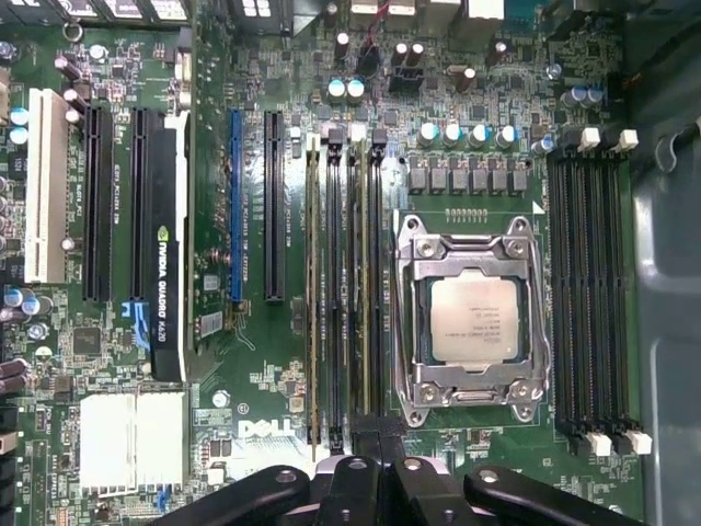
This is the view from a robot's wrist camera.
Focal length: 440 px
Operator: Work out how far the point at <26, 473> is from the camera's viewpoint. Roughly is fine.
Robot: 8 inches.
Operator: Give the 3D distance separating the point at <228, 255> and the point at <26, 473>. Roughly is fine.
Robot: 5 inches.
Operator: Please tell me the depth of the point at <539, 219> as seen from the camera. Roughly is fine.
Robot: 9 inches.
